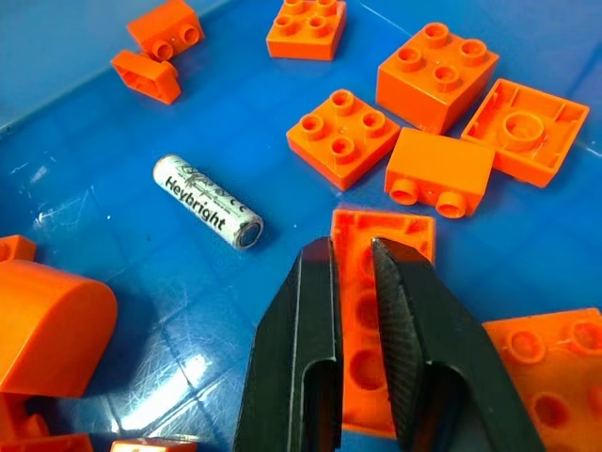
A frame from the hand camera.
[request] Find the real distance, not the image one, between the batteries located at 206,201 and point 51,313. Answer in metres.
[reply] 0.058 metres
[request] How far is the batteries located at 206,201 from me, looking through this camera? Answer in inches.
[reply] 5.2 inches
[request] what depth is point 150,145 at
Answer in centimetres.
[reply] 16.6 centimetres
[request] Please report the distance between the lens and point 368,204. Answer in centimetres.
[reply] 13.5 centimetres
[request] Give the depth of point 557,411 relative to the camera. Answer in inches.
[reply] 3.3 inches
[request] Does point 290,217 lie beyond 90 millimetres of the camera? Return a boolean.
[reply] true
